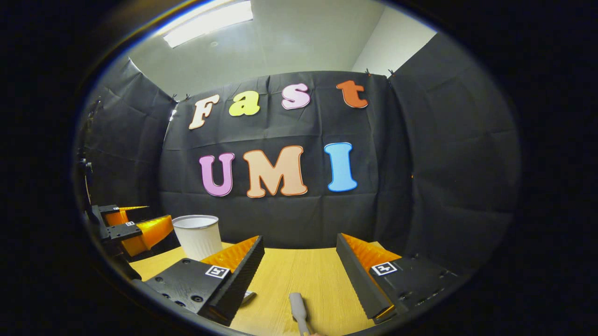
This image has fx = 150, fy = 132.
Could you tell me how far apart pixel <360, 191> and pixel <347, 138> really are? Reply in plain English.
About 33.6 cm, straight-line.

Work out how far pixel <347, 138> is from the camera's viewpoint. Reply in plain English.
I'd say 79.1 cm.

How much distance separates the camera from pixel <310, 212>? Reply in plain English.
Around 77.7 cm.

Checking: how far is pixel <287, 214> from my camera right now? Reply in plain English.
Maybe 78.5 cm.

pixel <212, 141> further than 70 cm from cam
yes

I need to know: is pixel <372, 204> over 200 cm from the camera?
no

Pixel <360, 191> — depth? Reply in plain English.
It's about 76.4 cm away.

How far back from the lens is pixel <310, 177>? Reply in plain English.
I'd estimate 78.9 cm.

